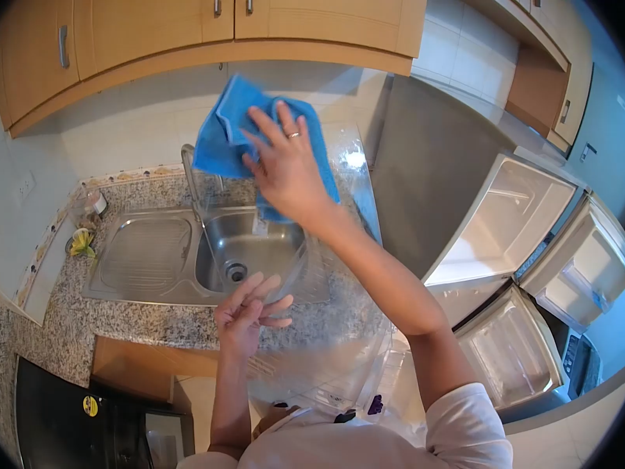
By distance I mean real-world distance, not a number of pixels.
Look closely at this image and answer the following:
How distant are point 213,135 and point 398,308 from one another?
30.4cm

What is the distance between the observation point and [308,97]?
71.9cm

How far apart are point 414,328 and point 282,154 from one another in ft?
0.855

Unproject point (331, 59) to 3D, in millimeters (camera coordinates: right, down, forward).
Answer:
(46, -367, 404)

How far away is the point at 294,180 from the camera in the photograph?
0.261 meters

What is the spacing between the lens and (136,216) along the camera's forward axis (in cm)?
78.7

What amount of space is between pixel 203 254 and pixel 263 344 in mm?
417

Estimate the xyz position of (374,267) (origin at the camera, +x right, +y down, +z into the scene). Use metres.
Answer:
(0.071, 0.038, 0.268)

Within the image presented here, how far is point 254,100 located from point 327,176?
0.151 m

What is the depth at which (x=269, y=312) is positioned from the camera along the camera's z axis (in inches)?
13.19

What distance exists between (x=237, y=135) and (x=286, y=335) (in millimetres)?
501

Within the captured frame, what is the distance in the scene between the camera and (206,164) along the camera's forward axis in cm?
25.3

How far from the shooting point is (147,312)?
544 millimetres

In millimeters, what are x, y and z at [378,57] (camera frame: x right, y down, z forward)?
(147, -372, 390)

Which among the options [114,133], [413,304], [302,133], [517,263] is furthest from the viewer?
[517,263]

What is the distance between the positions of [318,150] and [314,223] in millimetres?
106

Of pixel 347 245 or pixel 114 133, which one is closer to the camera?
pixel 347 245

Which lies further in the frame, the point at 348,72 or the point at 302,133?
the point at 348,72

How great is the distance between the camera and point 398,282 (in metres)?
0.265

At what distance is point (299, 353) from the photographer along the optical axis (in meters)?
0.547

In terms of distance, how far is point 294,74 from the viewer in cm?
65.2

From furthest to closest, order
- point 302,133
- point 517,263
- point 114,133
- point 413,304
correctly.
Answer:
point 517,263 > point 114,133 > point 302,133 > point 413,304
